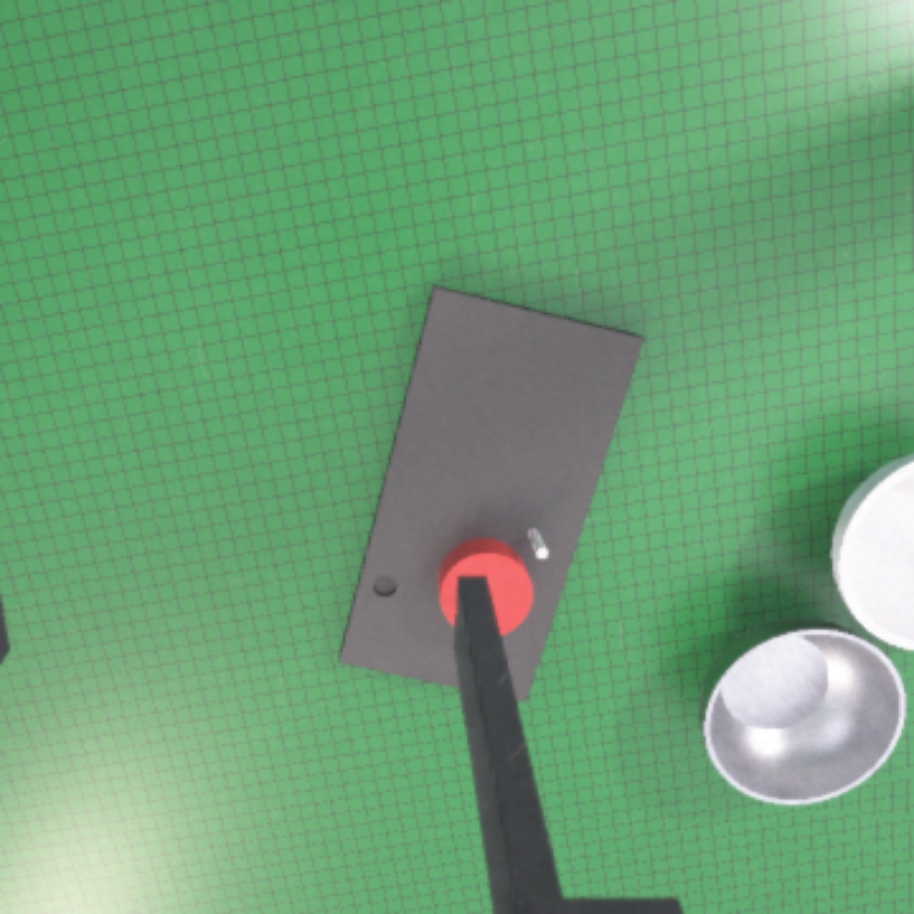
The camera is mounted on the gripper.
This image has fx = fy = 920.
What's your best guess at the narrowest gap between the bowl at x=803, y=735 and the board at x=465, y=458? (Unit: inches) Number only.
2.9
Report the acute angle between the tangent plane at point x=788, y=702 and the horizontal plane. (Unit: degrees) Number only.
0
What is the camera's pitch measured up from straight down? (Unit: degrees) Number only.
17
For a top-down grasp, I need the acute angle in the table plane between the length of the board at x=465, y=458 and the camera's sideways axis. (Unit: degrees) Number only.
75
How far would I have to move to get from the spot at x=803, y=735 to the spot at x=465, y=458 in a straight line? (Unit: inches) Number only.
8.7
